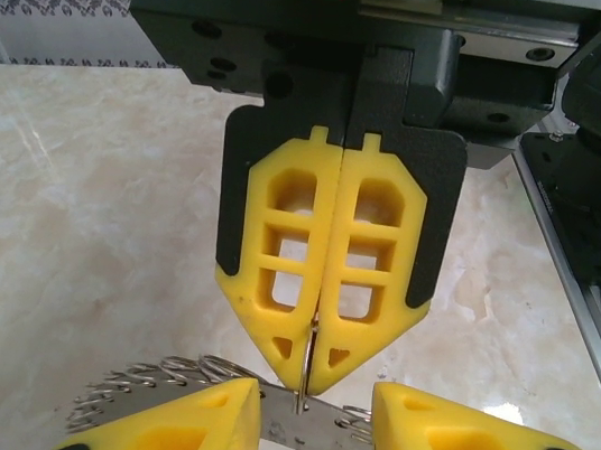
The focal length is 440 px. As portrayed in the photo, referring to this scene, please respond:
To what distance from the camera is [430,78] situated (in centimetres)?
9.0

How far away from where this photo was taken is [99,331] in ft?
1.05

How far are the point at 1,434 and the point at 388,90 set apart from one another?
314 mm

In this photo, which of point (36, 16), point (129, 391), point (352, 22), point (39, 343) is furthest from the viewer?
point (36, 16)

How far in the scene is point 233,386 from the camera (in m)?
0.09

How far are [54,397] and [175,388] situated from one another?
0.22m

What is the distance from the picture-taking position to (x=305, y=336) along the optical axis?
0.10m

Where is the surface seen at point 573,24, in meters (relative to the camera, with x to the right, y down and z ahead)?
(0.059, -0.043, 0.094)

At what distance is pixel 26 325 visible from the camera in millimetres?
326

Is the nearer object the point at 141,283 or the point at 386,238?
the point at 386,238

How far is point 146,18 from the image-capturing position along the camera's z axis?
0.10 m

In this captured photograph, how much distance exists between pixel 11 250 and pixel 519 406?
41.2 centimetres

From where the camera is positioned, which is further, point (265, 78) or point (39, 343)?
point (39, 343)

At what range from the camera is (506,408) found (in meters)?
0.27

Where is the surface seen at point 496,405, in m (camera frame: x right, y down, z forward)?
(0.125, 0.116, 0.273)

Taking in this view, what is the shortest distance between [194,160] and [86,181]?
0.11 metres

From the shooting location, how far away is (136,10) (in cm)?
9.5

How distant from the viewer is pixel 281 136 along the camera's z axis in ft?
0.32

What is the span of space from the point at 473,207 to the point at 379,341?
0.34 meters

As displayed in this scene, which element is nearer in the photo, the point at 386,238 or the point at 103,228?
the point at 386,238

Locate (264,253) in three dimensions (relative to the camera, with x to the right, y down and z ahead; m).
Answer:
(-0.008, 0.007, 0.102)

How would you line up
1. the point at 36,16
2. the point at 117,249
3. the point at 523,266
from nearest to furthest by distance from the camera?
the point at 523,266 → the point at 117,249 → the point at 36,16

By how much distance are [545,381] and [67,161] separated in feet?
1.56
